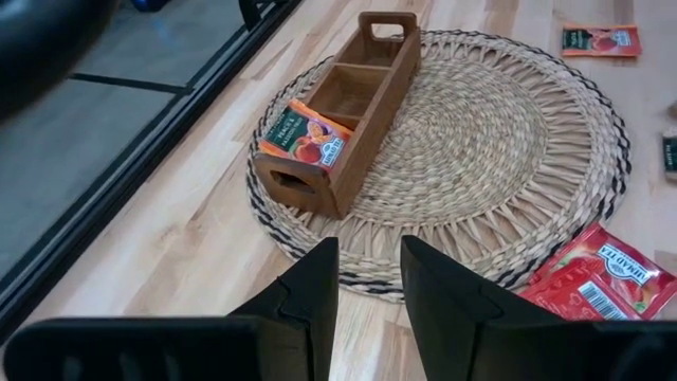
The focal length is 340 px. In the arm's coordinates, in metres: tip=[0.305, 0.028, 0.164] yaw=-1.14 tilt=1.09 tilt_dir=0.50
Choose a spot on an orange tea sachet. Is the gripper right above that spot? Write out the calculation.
Orange tea sachet: at (307, 138)
Spot straight below the gripper: below the image
Gap right in the image ≈ -0.054 m
Gap up in the image ≈ 0.186 m
Image right, in the arm's axes = (cos(yaw), sin(yaw)) = (cos(-1.14), sin(-1.14)) = (0.418, -0.909)
Image up, in the arm's axes = (-sin(yaw), cos(yaw)) = (0.909, 0.418)
Move = gap right × image right + gap up × image up = -0.054 × (0.418, -0.909) + 0.186 × (0.909, 0.418) = (0.147, 0.127) m
Target = tip + move = (0.305, 0.028) + (0.147, 0.127) = (0.452, 0.155) m
Length of the move = √(0.147² + 0.127²) = 0.194 m
Lined up (within 0.02 m)? 0.194 ≥ 0.02, so no
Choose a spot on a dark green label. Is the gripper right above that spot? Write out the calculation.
Dark green label: at (288, 130)
Spot straight below the gripper: below the image
Gap right in the image ≈ -0.070 m
Gap up in the image ≈ 0.190 m
Image right, in the arm's axes = (cos(yaw), sin(yaw)) = (cos(-1.14), sin(-1.14)) = (0.418, -0.909)
Image up, in the arm's axes = (-sin(yaw), cos(yaw)) = (0.909, 0.418)
Move = gap right × image right + gap up × image up = -0.070 × (0.418, -0.909) + 0.190 × (0.909, 0.418) = (0.143, 0.143) m
Target = tip + move = (0.305, 0.028) + (0.143, 0.143) = (0.448, 0.171) m
Length of the move = √(0.143² + 0.143²) = 0.202 m
Lined up (within 0.02 m)? 0.202 ≥ 0.02, so no
